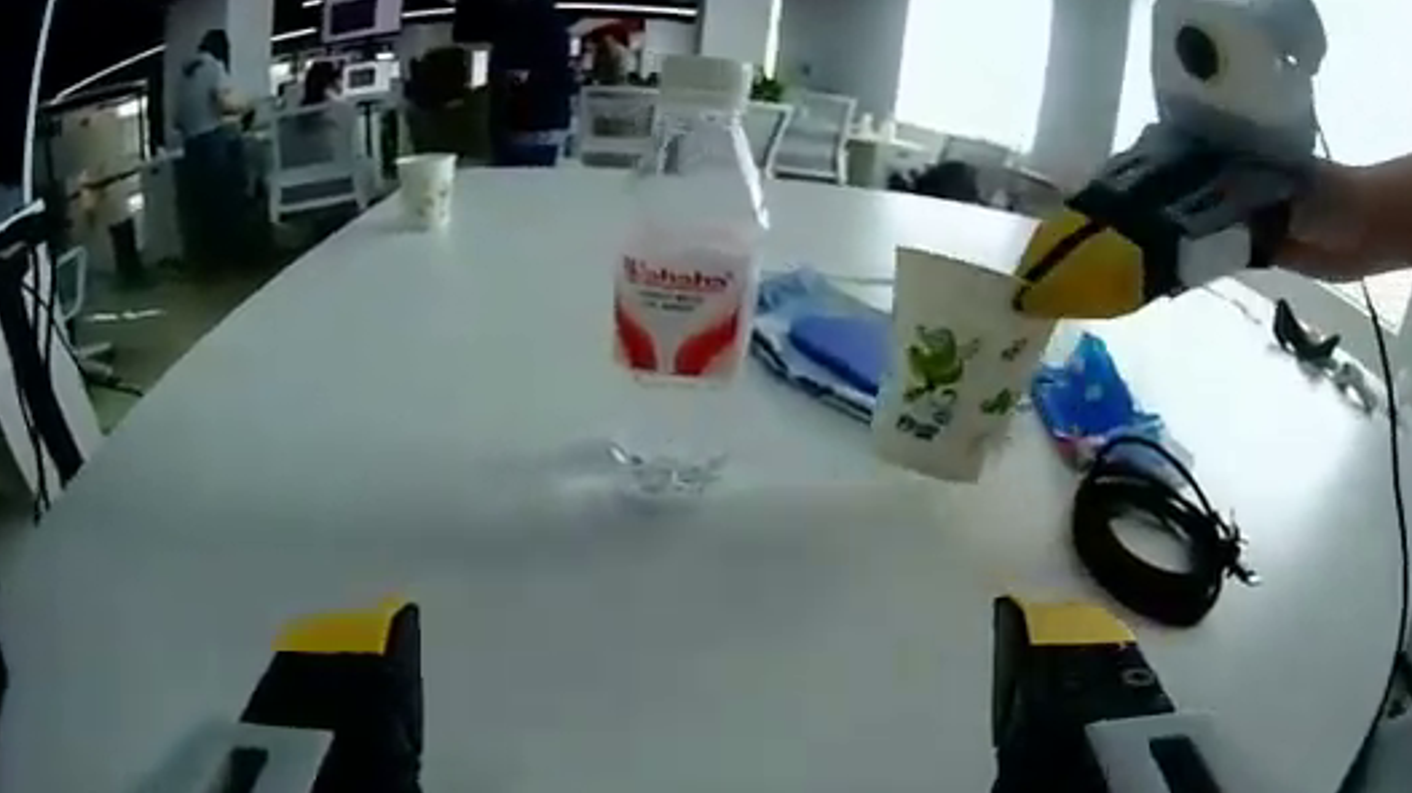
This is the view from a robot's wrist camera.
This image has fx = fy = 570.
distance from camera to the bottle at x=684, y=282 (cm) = 19.1
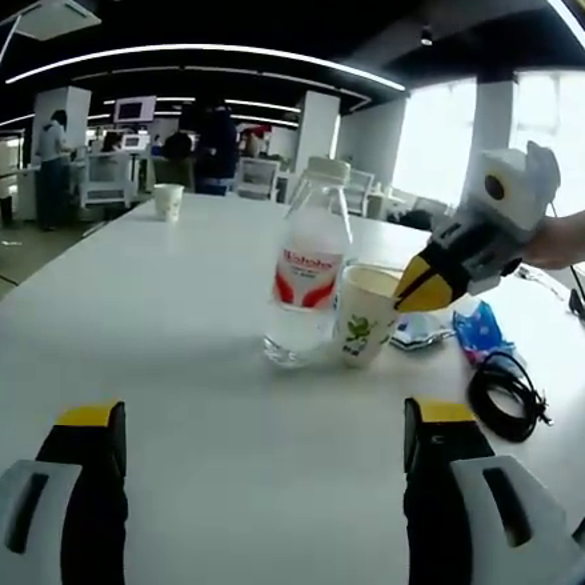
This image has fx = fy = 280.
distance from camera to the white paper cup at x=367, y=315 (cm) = 22.4
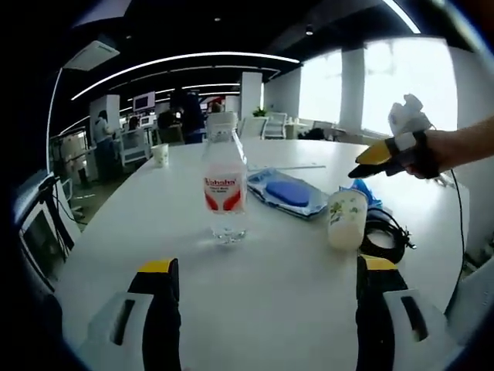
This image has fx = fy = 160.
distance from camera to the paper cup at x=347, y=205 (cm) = 21.5
